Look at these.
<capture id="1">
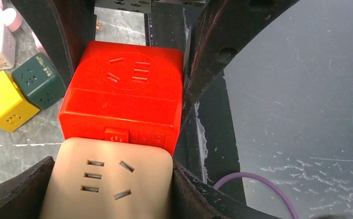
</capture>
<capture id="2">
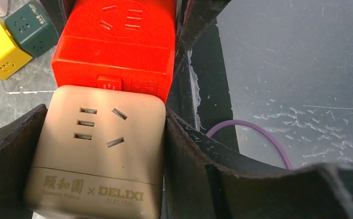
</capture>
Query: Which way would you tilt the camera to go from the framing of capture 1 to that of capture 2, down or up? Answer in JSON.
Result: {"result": "down"}
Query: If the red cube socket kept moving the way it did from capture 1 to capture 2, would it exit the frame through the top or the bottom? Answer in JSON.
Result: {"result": "the top"}
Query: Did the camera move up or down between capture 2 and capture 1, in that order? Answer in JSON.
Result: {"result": "up"}
